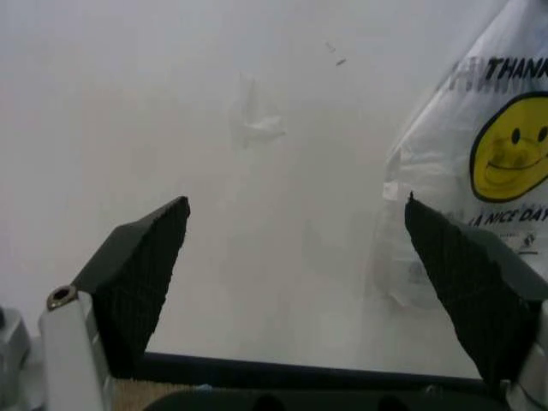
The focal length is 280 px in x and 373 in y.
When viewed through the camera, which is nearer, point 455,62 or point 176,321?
point 455,62

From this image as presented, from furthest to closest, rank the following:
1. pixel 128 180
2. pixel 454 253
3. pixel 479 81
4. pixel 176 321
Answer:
pixel 176 321, pixel 128 180, pixel 479 81, pixel 454 253

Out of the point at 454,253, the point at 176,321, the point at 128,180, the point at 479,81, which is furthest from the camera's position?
the point at 176,321

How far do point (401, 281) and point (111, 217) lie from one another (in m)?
0.437

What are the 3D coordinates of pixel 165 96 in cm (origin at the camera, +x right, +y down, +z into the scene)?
(-14.0, -10.8, 36.1)

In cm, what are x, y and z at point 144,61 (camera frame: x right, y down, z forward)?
(-16.3, -13.8, 34.8)

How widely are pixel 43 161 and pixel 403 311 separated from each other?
1.894 ft

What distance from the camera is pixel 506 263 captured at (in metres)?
0.076

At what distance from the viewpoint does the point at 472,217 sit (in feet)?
1.247

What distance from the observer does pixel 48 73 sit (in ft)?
1.149

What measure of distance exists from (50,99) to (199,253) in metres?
0.252

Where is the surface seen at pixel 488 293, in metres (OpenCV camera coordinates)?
(0.061, 0.019, 0.078)

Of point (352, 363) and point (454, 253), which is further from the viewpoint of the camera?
point (352, 363)

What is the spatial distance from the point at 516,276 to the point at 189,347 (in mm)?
495

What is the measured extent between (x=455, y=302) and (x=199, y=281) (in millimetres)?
403

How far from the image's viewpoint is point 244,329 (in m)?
0.473

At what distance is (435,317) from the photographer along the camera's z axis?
463 mm

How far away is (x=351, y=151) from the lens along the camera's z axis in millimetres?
384

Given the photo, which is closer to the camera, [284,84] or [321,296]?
[284,84]

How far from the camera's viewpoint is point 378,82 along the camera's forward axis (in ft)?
1.171

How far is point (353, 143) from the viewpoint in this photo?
0.380 metres

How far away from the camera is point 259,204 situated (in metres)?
0.406

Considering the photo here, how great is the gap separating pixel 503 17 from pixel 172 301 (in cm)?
53.8
